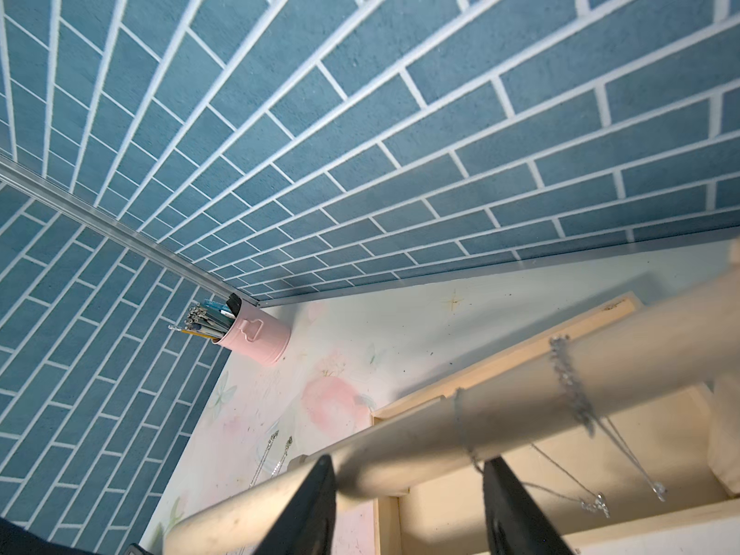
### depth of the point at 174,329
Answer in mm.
around 828 mm

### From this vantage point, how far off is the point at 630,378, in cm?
around 6.6 cm

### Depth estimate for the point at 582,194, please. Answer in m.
around 0.298 m

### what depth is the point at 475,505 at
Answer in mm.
around 284 mm

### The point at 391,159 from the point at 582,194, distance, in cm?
around 19.9 cm

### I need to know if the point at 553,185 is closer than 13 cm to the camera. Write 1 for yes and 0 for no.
0

